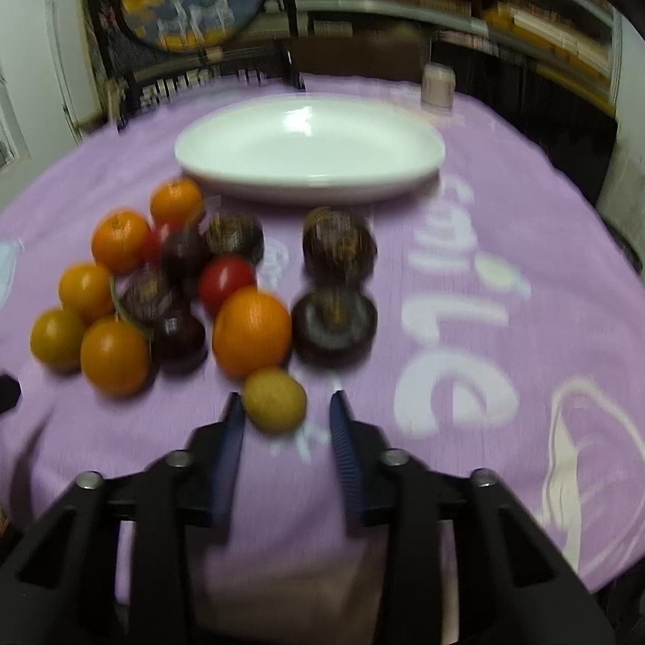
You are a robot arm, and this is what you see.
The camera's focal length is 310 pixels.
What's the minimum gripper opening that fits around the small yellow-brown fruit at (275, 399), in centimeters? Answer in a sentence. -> The span of the small yellow-brown fruit at (275, 399) from edge to edge is 2.7 cm.
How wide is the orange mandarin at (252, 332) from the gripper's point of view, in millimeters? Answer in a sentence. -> The width across the orange mandarin at (252, 332) works out to 35 mm.
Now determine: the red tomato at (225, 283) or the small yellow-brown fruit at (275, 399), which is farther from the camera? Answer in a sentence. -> Of the pair the red tomato at (225, 283) and the small yellow-brown fruit at (275, 399), the one farther out is the red tomato.
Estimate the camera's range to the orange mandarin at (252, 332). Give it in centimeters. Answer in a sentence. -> From the lens, the orange mandarin at (252, 332) is about 11.8 cm away.
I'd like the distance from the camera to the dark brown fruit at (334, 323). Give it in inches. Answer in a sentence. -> Measured from the camera, the dark brown fruit at (334, 323) is 5.1 in away.
